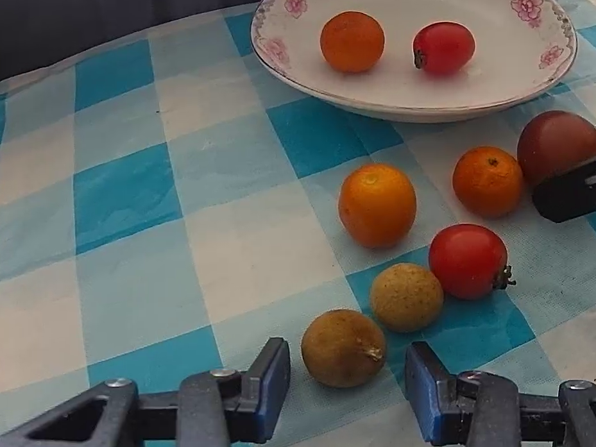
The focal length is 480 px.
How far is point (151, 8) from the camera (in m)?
0.293
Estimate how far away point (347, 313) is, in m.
0.157
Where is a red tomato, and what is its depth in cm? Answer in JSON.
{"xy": [465, 255], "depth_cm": 16.7}
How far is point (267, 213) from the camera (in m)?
0.207
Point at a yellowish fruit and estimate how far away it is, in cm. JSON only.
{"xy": [405, 293], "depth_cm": 16.3}
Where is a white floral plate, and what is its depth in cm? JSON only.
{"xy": [526, 41], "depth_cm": 25.4}
